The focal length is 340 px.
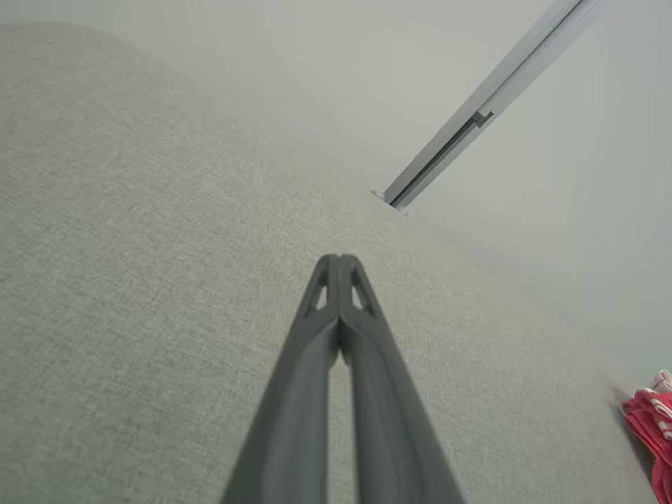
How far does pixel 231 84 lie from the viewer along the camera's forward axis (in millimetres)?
695

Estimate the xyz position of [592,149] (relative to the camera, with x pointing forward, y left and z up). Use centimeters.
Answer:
(64.1, -50.6, 20.2)

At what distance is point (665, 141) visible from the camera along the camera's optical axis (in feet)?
1.979

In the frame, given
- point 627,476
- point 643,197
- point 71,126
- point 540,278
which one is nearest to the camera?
point 71,126

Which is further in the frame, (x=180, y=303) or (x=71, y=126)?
(x=71, y=126)

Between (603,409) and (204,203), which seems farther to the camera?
(603,409)

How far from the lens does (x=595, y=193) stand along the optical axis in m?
0.689

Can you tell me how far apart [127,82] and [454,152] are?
0.589 m

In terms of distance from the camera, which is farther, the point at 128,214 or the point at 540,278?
the point at 540,278

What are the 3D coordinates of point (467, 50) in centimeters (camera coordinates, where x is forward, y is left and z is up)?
(58.4, -23.5, 35.9)

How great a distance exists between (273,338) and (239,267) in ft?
0.179

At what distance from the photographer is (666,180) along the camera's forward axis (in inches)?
25.36

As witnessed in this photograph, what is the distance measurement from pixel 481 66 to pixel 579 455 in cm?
60.1

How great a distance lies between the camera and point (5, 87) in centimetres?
23.6

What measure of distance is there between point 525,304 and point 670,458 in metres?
0.229

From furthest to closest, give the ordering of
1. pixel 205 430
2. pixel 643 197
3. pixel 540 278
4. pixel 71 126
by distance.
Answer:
pixel 540 278 > pixel 643 197 > pixel 71 126 > pixel 205 430

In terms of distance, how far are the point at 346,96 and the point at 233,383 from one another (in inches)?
24.38

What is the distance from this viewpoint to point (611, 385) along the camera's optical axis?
486mm

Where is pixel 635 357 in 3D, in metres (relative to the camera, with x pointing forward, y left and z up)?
(0.920, -0.840, -0.298)

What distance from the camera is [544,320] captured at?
0.500 meters

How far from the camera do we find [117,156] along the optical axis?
0.802 feet

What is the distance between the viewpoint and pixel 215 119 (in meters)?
0.359

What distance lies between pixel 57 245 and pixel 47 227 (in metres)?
0.013
